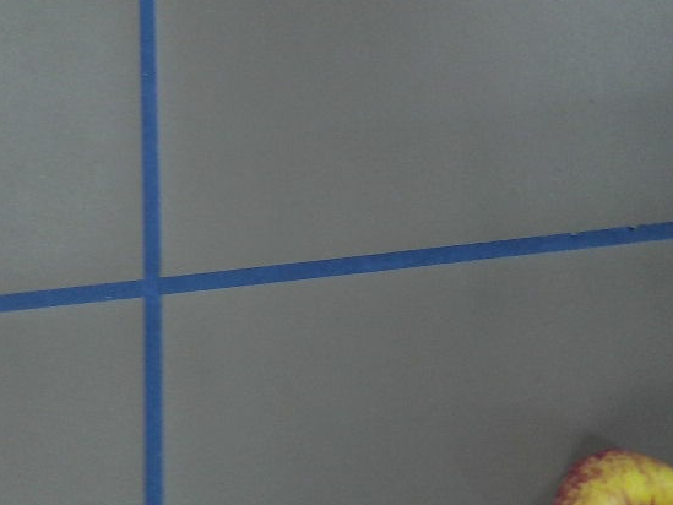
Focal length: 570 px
What's the camera's distance to the spot at (429, 396)? 0.299 metres
Compute the depth of the spot at (296, 381) in camera coordinates. 0.303 metres
What's the depth to the spot at (172, 42)? 0.348 metres
